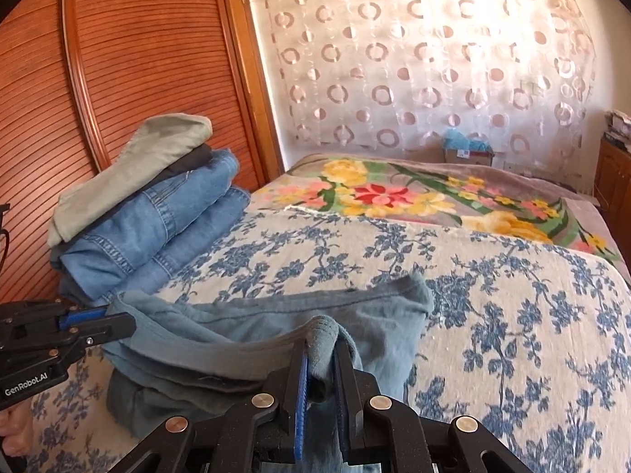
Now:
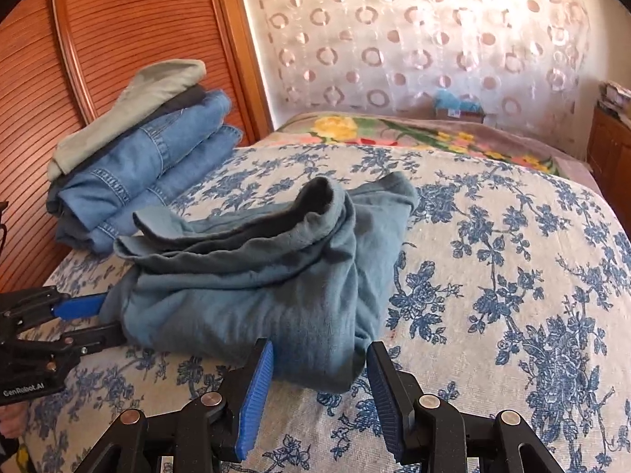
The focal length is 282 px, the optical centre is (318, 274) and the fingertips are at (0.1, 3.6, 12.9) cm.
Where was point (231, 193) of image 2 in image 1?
[238, 272]
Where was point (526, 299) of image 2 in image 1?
[531, 412]
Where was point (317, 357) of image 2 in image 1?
out of view
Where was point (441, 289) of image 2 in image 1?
[449, 409]
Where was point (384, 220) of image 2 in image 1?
[398, 339]
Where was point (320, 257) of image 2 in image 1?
[329, 396]
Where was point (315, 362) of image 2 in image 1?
out of view
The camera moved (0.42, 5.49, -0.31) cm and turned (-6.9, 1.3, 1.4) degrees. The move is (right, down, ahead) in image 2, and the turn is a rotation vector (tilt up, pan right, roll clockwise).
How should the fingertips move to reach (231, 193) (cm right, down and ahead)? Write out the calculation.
In image 1: (238, 272)
Lens distortion: too large to triangulate
Depth by eye ≈ 29.2 cm
Right of the camera ≈ -9.7 cm
Down from the camera ≈ -9.0 cm
Offset = (right, down, depth) - fingertips = (-9.7, -9.0, 29.2) - (0.1, 3.6, 12.9) = (-9.8, -12.6, 16.3) cm
Between the fingers? no
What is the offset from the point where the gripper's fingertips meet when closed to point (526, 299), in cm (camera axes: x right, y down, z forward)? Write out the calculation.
In image 1: (531, 412)
Lens distortion: too large to triangulate
Depth by eye ≈ 14.3 cm
Right of the camera ≈ 13.3 cm
Down from the camera ≈ 1.6 cm
Offset = (right, down, depth) - fingertips = (13.3, 1.6, 14.3) - (0.1, 3.6, 12.9) = (13.2, -2.0, 1.4) cm
Between the fingers? no
